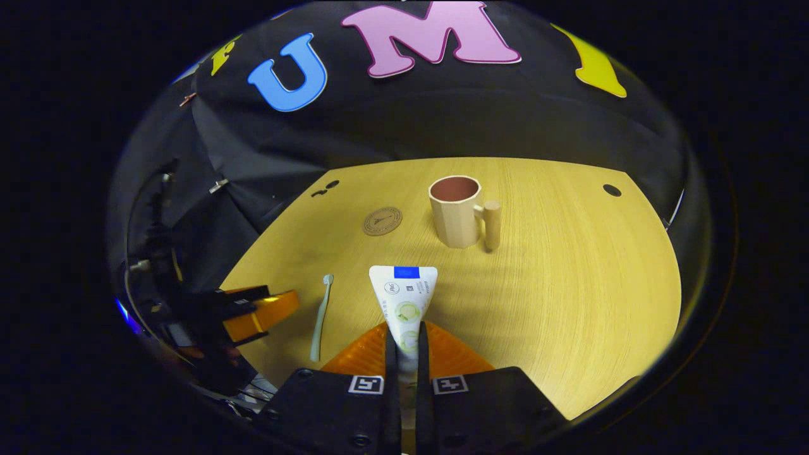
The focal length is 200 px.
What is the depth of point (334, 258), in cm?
39.3
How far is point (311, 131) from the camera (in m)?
0.574
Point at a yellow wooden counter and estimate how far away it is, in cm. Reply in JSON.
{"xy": [569, 303], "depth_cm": 18.6}
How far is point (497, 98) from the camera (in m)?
0.337
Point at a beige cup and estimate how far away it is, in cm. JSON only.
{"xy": [456, 212], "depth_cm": 26.5}
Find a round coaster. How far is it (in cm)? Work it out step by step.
Location: (382, 221)
Edge pixels: (363, 228), (402, 214)
Size in pixels = sqrt((402 - 363)^2 + (228 - 214)^2) = 41 px
Physical size ≈ 9.2 cm
Distance = focal length * physical size / size in pixels = 200 * 9.2 / 41 = 44.9 cm
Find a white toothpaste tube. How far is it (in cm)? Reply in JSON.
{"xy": [403, 297], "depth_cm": 13.7}
